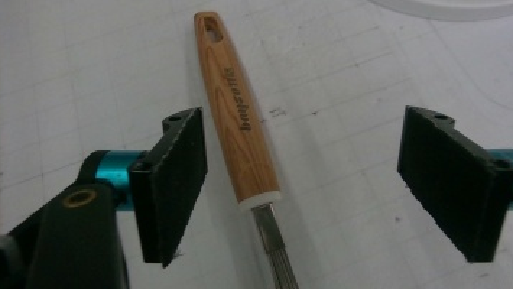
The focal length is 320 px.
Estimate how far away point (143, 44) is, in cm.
19.8
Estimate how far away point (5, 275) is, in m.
0.060
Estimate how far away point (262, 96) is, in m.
0.182
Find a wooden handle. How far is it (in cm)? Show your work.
Pixel: (230, 97)
Edges: (213, 114), (253, 102)
Size in the image = √((253 - 213)² + (114 - 102)²) = 42 px
Real size ≈ 2.1 cm
Depth = focal length · real size / size in the image = 320 · 2.1 / 42 = 16.0 cm
